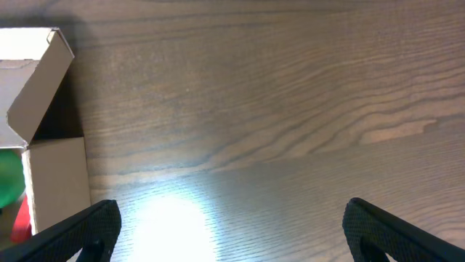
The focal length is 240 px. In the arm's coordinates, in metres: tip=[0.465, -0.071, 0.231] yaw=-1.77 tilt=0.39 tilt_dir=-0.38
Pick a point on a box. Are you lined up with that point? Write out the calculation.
Box: at (46, 163)
Spot straight below the gripper: (218, 146)
Gap right in the image ≈ -0.186 m
Gap up in the image ≈ -0.008 m
Image right, in the arm's axes = (cos(yaw), sin(yaw)) = (cos(-1.77), sin(-1.77)) = (-0.198, -0.980)
Image up, in the arm's axes = (-sin(yaw), cos(yaw)) = (0.980, -0.198)
Move = gap right · image right + gap up · image up = -0.186 · (-0.198, -0.980) + (-0.008) · (0.980, -0.198) = (0.029, 0.184) m
New position = tip + move = (0.465, -0.071) + (0.029, 0.184) = (0.494, 0.113) m
Length of the move = √(0.029² + 0.184²) = 0.186 m
Lined up (within 0.02 m)? 0.186 ≥ 0.02, so no
